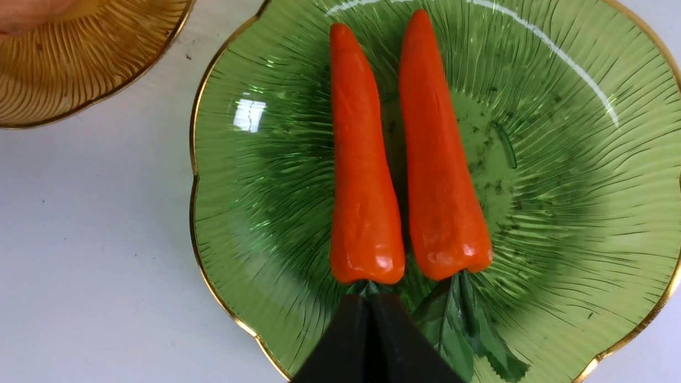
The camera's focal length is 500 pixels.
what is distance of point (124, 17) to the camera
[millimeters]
315
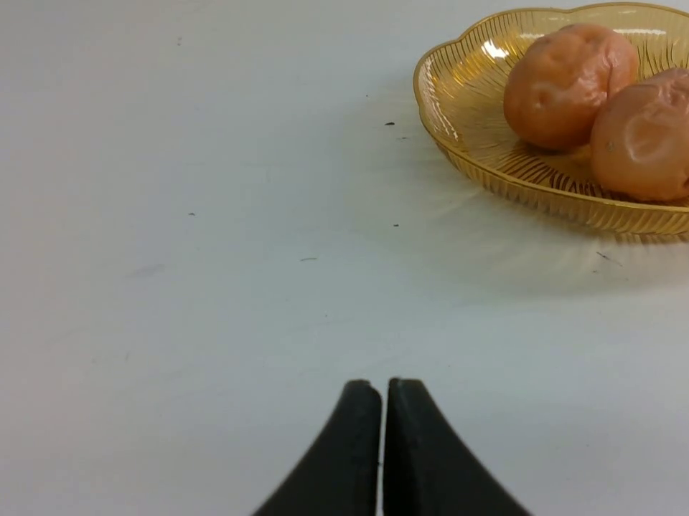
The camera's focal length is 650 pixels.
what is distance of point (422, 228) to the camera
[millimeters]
349
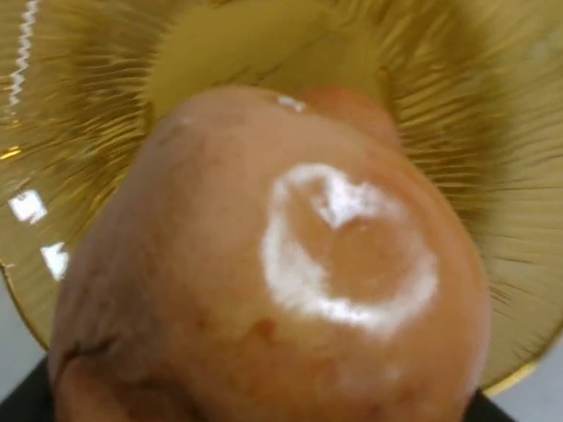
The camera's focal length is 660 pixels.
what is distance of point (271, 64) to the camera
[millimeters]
268
